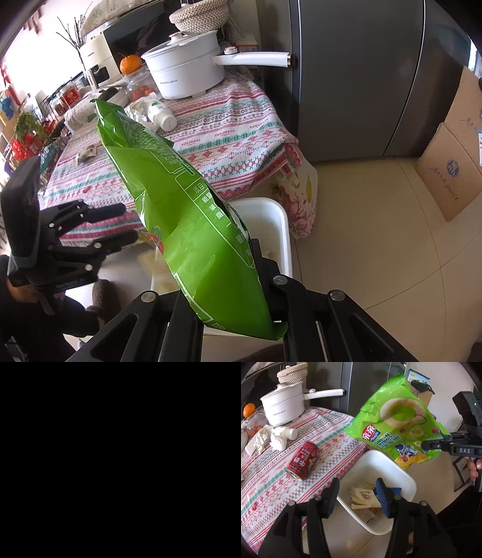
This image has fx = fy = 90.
Tell me the distance from the camera to the yellow snack bag at (x=364, y=498).
30.4 centimetres.

Which is the more faraway one, the patterned tablecloth at (x=334, y=437) or the red milk can at (x=304, y=462)?
The patterned tablecloth.

Compare the white bin at (x=403, y=473) with pixel (x=315, y=503): which one is closer to the camera?
Pixel (x=315, y=503).

How far away from the viewer does pixel (x=378, y=512) sit?
30.1 centimetres.

